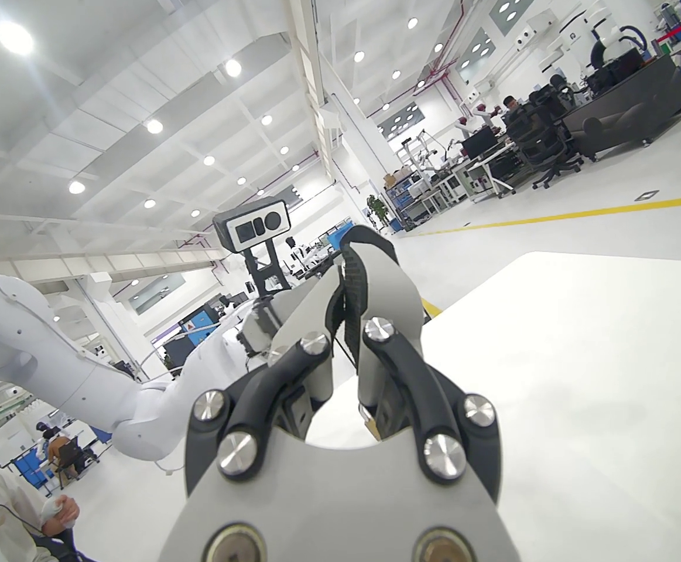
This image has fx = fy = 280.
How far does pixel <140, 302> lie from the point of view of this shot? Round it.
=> It's 6.5 metres away.
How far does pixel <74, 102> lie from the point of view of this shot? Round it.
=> It's 2.8 metres away.
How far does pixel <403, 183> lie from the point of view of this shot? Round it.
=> It's 6.4 metres away.
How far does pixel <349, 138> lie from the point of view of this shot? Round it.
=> It's 5.8 metres away.
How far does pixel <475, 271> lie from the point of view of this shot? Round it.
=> It's 2.7 metres away.
